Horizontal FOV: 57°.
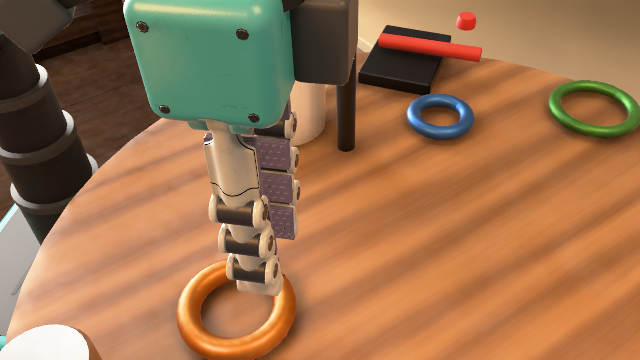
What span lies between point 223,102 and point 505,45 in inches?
43.26

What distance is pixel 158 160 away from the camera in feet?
2.096

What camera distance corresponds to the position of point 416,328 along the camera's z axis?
48.2 cm

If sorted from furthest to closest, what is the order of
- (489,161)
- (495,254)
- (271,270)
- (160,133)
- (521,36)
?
(521,36) > (160,133) > (489,161) > (495,254) > (271,270)

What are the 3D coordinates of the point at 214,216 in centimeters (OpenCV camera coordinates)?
(-4.7, 1.6, 26.2)

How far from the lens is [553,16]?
1.276 m

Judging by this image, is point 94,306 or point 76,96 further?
point 76,96

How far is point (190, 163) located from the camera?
2.080 feet

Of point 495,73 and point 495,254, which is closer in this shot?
point 495,254

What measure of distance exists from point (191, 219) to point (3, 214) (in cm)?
142.2

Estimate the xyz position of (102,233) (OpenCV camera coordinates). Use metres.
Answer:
(-0.209, 0.051, 0.566)

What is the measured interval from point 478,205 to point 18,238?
1.155m

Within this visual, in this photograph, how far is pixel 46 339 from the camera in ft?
1.254

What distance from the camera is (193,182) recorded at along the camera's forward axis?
613 mm

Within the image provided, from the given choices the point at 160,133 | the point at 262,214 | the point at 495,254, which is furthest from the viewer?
the point at 160,133

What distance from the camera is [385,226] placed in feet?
1.842

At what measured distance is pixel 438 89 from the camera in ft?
2.349

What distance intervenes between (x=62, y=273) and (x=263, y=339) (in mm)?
207

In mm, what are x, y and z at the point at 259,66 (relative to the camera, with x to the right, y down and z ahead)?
(-20, -38, 197)

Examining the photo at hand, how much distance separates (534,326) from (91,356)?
0.336m

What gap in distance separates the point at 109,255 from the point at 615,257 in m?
0.459

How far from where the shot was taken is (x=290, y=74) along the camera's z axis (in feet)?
0.730

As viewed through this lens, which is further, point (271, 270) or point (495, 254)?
point (495, 254)
